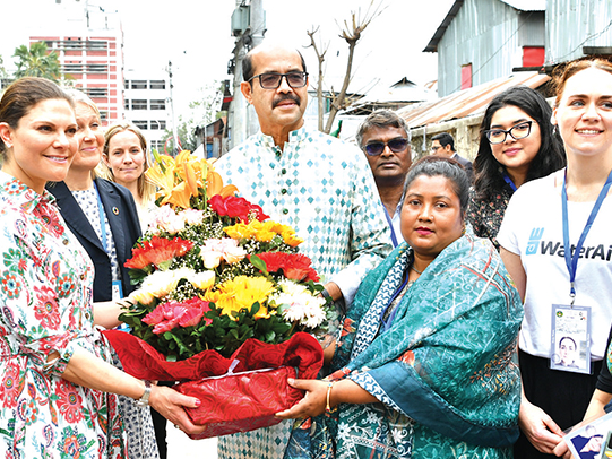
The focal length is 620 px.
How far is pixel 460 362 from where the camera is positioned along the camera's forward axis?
2.04 m

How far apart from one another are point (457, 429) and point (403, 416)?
0.61ft

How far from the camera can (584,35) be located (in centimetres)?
1204

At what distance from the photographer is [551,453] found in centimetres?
230

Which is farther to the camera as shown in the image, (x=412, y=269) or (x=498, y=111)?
(x=498, y=111)

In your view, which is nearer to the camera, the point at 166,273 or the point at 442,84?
the point at 166,273

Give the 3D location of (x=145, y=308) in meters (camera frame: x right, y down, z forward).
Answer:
(-0.53, 0.26, 2.03)

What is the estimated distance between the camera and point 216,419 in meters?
1.90

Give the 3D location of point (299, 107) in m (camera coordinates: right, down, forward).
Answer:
(-0.03, -0.52, 2.67)

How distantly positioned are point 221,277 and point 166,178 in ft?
1.68

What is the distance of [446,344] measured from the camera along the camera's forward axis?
205 centimetres

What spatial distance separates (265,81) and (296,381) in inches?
50.5

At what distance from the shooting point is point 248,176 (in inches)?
108

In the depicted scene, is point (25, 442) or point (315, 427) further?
point (315, 427)

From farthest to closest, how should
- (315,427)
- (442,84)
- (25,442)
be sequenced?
1. (442,84)
2. (315,427)
3. (25,442)

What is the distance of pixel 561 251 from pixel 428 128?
36.8ft

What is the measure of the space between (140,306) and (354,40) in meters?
8.14

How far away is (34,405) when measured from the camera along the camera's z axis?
1.95 m

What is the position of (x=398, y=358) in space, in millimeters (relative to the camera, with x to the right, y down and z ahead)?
(313, 437, 2103)

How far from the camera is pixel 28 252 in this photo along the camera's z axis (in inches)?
76.0

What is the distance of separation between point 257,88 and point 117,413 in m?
1.42

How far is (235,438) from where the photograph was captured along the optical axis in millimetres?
2601

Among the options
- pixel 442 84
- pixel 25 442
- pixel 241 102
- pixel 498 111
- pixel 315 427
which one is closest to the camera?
pixel 25 442
